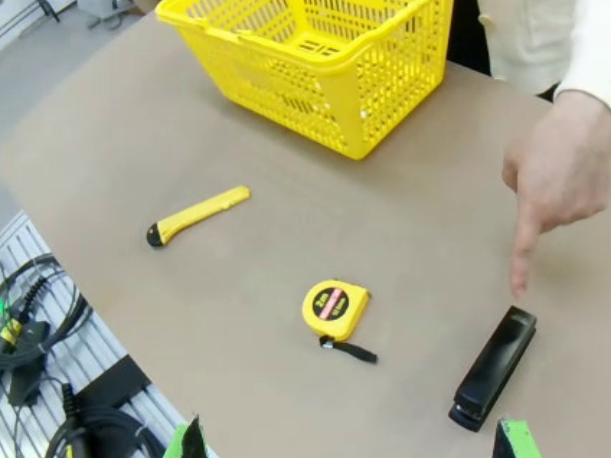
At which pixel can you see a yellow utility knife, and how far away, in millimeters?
(196, 215), 663 millimeters

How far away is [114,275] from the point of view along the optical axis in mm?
658

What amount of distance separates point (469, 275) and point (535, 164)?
0.17 m

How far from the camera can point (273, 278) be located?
0.59 meters

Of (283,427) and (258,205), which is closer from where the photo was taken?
(283,427)

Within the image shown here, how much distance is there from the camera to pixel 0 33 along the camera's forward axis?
142.01 inches

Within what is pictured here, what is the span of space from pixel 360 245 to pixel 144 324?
272mm

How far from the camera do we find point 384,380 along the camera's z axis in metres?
0.49

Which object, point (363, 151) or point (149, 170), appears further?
point (149, 170)

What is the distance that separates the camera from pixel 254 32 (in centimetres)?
77.7

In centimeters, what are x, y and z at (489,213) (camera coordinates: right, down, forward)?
(20.5, -1.9, 56.2)

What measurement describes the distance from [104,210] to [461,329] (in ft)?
1.73

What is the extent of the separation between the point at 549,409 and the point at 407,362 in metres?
0.15

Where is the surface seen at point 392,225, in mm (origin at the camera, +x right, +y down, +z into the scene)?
(98, -5, 588)

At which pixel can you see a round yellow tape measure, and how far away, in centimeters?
(333, 311), 52.1 centimeters

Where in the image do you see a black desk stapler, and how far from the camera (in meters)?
[496, 367], 0.423 meters

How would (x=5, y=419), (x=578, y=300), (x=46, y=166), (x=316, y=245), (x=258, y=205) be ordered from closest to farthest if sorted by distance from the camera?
1. (x=578, y=300)
2. (x=316, y=245)
3. (x=258, y=205)
4. (x=5, y=419)
5. (x=46, y=166)

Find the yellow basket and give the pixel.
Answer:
[317, 30]

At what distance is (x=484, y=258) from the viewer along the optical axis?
0.53m

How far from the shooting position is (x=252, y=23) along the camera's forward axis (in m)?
0.77

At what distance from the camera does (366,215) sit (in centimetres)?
60.4
